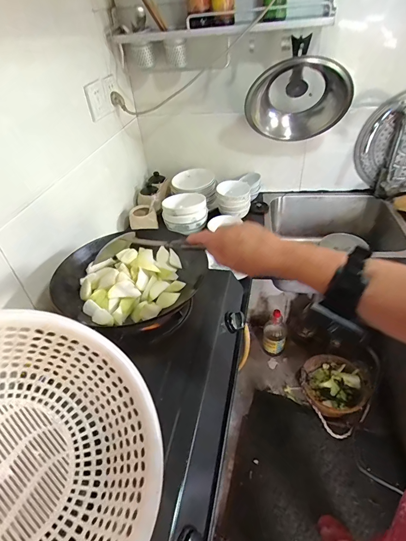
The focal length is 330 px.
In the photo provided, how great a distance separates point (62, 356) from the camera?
357mm

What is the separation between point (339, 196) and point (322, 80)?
1.686 ft

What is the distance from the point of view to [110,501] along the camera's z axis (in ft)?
1.060

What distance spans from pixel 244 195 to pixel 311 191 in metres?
0.378

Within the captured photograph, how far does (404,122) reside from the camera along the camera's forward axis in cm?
111.5

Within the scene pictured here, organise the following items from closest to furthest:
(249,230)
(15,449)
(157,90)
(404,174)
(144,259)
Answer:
(15,449) → (249,230) → (144,259) → (157,90) → (404,174)

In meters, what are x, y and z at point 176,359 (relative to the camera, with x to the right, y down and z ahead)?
(-0.055, 0.184, 0.677)

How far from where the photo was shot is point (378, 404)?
4.526 feet

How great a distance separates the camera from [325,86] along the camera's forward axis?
916mm

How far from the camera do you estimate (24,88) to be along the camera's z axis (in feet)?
3.264

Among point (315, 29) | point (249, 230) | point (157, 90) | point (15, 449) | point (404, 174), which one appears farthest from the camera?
point (404, 174)

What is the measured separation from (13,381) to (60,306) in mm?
292

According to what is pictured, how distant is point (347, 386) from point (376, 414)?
0.490ft

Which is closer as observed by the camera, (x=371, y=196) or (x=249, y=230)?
(x=249, y=230)

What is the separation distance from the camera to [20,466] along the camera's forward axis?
32.5cm

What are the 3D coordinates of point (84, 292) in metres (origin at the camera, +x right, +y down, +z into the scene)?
(-0.254, 0.047, 0.703)

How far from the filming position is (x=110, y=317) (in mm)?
645

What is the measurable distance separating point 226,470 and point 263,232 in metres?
1.208

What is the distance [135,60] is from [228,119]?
34.0cm

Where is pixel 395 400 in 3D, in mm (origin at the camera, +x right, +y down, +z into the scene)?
(788, 532, 1346)

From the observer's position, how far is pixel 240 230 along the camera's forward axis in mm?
432

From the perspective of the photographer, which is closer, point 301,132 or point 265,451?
point 301,132

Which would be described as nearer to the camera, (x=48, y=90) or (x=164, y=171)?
(x=48, y=90)
